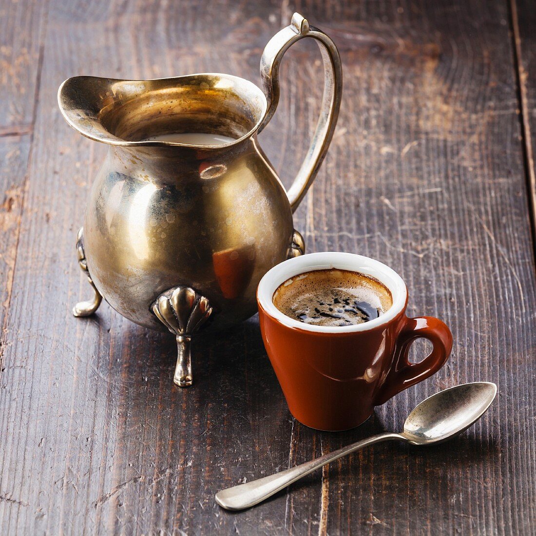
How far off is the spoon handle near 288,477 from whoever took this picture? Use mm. 461 mm.
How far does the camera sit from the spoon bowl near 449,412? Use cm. Depth: 48.7 cm.
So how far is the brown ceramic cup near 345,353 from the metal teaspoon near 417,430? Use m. Around 0.055 m, point to point.
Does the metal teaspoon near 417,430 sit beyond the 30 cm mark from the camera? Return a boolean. true
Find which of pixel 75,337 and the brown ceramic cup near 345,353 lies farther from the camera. Pixel 75,337 is farther.
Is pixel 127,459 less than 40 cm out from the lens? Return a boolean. false
